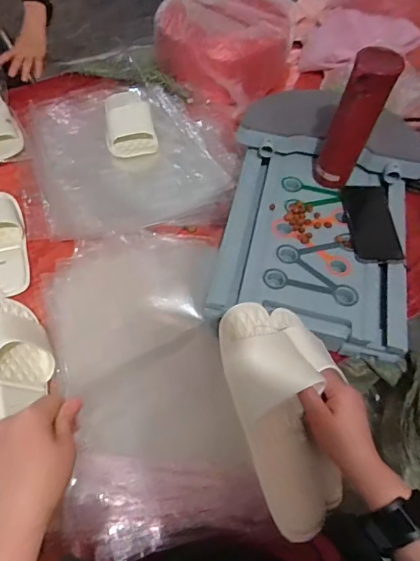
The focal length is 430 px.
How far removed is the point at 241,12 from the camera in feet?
3.445

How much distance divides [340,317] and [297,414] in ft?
0.712

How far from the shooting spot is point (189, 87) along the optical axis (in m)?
1.045

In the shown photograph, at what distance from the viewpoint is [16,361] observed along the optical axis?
58.1 centimetres

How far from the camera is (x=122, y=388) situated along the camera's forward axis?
0.594 m

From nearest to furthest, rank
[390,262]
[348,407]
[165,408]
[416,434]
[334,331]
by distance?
[348,407]
[165,408]
[334,331]
[390,262]
[416,434]

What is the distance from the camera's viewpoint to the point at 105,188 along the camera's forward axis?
84.2cm

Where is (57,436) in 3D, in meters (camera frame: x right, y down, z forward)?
(-0.128, 0.131, 0.344)

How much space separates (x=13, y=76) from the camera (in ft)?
3.296

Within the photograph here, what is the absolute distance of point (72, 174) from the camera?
86.2cm

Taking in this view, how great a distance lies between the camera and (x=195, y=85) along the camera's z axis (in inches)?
40.82

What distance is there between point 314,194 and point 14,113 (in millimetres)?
665

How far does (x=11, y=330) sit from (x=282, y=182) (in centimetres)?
54.1

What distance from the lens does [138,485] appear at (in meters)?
0.522

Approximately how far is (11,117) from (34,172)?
0.160 m

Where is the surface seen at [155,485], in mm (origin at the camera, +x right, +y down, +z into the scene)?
(-70, 260, 527)

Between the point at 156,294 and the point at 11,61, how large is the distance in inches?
29.07

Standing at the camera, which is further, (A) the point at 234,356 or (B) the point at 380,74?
(B) the point at 380,74

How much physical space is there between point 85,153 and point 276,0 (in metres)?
0.638

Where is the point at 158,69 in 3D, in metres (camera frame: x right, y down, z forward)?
(-0.127, -0.497, 1.044)

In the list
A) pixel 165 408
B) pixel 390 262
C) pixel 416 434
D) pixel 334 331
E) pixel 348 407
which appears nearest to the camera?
pixel 348 407

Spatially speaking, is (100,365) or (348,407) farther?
(100,365)

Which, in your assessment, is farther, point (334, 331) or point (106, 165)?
point (106, 165)
